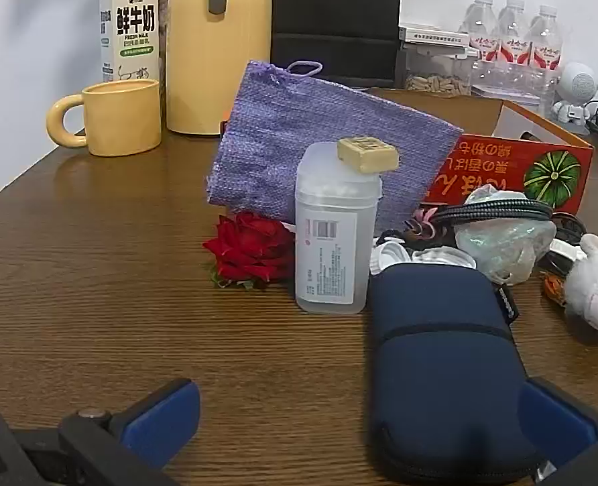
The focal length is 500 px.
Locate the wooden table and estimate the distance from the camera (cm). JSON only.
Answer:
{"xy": [62, 294], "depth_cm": 29.4}

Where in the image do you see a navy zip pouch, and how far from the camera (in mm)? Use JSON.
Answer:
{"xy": [444, 368], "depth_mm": 196}

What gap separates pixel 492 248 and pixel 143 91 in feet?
1.39

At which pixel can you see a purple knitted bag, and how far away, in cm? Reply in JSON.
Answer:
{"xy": [285, 129], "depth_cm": 28.5}

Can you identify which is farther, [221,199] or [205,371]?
[221,199]

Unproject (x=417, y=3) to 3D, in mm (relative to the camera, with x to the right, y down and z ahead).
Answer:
(196, -418, 781)

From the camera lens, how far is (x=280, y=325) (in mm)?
270

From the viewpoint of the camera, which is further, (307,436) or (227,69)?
(227,69)

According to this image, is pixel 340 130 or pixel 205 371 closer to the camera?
pixel 205 371

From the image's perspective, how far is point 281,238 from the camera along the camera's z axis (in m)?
0.30

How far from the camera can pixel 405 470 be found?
0.17 metres

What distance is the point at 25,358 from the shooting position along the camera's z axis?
23.7 cm

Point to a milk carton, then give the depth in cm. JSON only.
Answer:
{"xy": [130, 26], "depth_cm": 63.5}

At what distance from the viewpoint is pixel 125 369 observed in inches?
9.22

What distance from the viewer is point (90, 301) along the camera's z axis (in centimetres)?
28.7

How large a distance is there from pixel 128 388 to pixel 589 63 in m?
0.97

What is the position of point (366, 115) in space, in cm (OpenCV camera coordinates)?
(3.9, -7.6, 29.1)

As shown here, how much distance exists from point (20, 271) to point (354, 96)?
0.840 ft

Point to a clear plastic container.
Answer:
(333, 240)

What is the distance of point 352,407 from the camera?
21.5 centimetres

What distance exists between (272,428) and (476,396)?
0.09 metres

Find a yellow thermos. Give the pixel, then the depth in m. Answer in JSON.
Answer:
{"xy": [219, 33], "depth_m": 0.564}

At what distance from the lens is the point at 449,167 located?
39.8 cm
